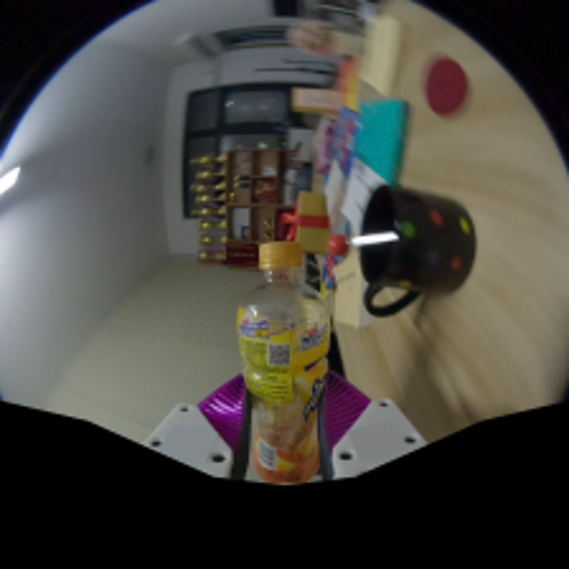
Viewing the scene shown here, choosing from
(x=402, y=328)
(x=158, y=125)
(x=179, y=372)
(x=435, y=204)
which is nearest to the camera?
(x=435, y=204)

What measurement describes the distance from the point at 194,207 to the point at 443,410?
374.7cm

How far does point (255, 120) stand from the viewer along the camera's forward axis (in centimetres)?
262.1

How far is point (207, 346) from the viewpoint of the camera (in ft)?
6.295

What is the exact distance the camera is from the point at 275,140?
108.69 inches

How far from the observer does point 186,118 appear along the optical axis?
8.321 feet

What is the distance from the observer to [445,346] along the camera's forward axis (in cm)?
14.9

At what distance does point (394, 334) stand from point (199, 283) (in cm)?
296.5

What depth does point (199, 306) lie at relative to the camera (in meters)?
2.450

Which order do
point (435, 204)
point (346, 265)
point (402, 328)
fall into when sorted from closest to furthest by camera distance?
point (435, 204) < point (402, 328) < point (346, 265)

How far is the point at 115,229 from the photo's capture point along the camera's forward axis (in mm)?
2115

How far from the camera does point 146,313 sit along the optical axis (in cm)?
219.1

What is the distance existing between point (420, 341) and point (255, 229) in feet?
10.293

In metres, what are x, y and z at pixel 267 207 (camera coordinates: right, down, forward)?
(-0.235, -1.069, 2.976)

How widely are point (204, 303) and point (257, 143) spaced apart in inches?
93.52

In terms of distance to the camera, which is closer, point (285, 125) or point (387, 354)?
point (387, 354)

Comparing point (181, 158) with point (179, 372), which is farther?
point (181, 158)

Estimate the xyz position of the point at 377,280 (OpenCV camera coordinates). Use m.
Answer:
(0.067, -0.002, 0.152)

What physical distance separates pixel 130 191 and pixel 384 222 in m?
3.243

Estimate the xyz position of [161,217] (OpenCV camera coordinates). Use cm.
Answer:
(-205.6, -110.6, 317.3)

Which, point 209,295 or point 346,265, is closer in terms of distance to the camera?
point 346,265

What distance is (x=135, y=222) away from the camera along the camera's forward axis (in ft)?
8.290

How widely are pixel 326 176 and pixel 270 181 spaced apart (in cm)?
236.0
